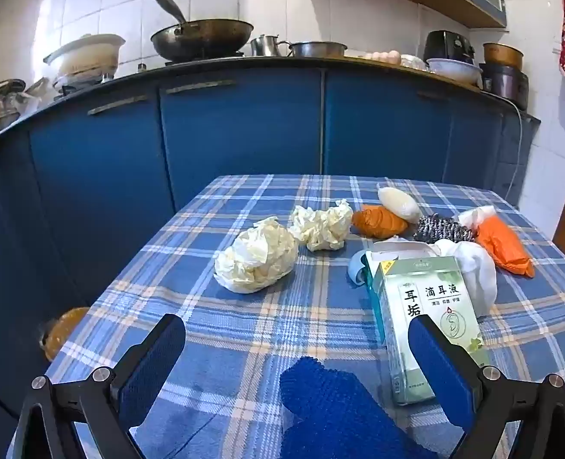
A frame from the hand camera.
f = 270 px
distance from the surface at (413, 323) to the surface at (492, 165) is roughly 115.8cm
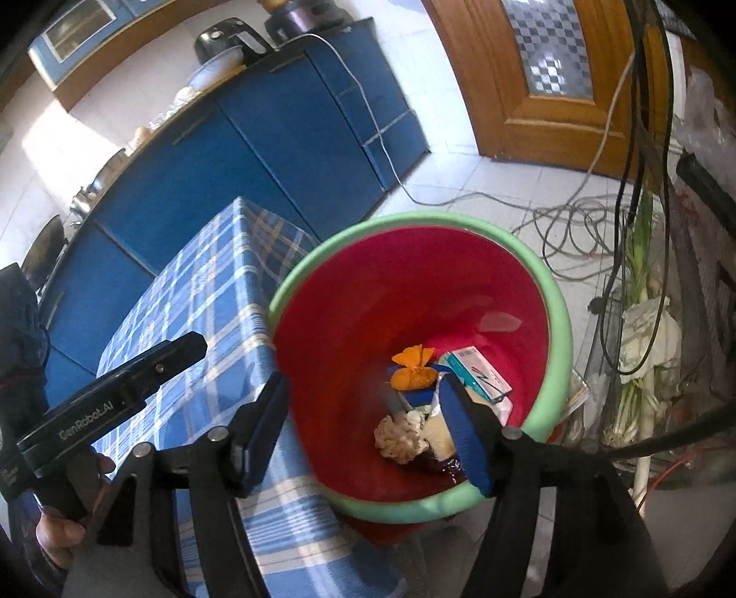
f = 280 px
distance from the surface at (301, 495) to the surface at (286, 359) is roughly 14.7cm
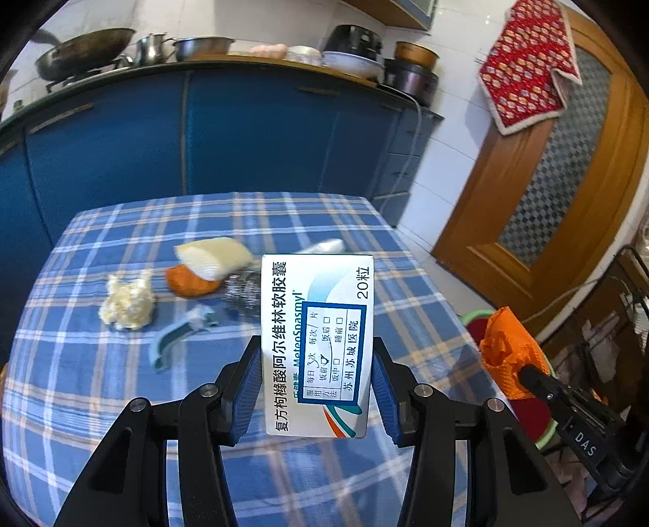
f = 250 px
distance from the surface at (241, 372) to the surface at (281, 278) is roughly 4.2cm
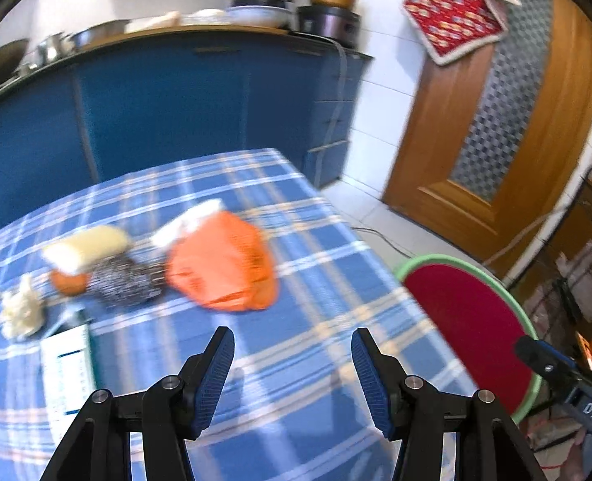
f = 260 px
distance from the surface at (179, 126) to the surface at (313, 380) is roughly 66.2cm
